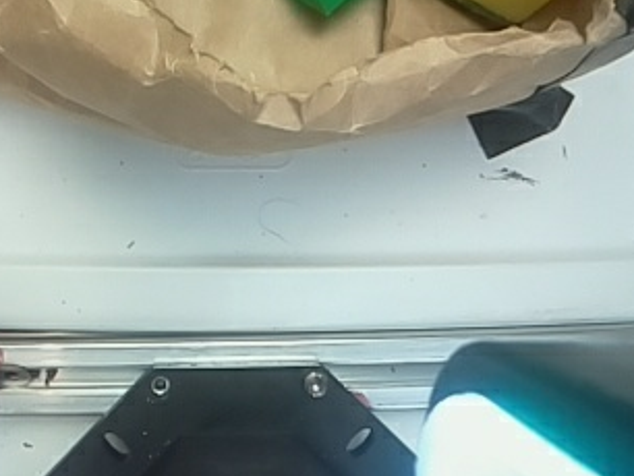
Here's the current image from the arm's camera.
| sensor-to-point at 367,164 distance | 28.9 centimeters |
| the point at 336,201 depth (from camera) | 28.6 centimeters |
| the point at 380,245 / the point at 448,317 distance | 4.0 centimeters |
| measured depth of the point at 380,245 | 29.1 centimeters |
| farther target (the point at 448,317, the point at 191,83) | the point at 448,317 |
